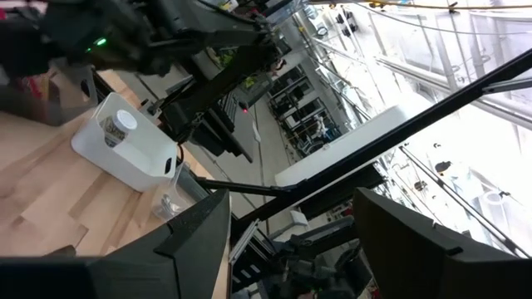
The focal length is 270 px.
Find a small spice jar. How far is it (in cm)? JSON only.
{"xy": [119, 124], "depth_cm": 48.8}
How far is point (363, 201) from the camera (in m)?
0.096
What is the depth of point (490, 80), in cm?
68.1
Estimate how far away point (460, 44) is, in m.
2.988
